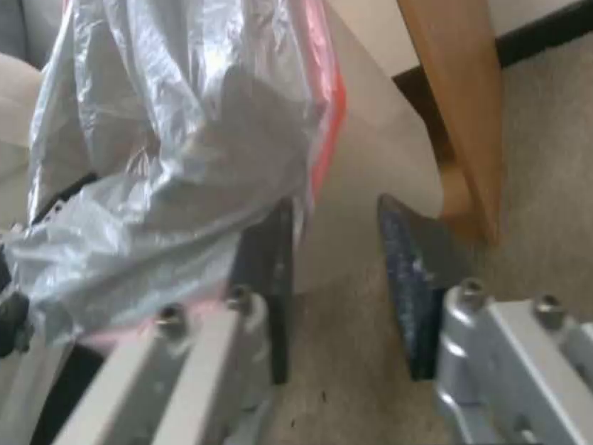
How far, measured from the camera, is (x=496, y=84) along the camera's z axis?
1.991 ft

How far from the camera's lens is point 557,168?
0.522m

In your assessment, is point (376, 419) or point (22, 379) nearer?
point (22, 379)

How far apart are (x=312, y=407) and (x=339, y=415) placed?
0.058 metres

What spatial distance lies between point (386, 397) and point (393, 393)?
0.042ft

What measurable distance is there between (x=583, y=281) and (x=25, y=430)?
0.661 meters

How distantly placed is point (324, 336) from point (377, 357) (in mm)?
121

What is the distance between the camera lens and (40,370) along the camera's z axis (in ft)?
1.199

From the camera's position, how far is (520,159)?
0.569 meters

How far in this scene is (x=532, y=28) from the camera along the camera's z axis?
24.52 inches

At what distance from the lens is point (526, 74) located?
0.637m

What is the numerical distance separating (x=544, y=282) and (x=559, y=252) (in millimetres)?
39

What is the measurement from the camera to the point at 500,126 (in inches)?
23.85

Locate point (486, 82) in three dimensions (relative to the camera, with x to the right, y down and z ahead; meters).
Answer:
(0.319, -0.175, 0.561)

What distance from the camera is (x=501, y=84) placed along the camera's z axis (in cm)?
64.6

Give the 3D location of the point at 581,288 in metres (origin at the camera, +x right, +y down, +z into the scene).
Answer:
(0.372, 0.065, 0.434)

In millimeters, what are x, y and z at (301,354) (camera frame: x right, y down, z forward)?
(10, 198, 693)

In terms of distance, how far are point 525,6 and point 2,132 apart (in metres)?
0.810

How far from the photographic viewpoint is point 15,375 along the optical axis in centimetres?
35.2

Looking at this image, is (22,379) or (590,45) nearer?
(22,379)

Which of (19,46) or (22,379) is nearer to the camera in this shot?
(22,379)
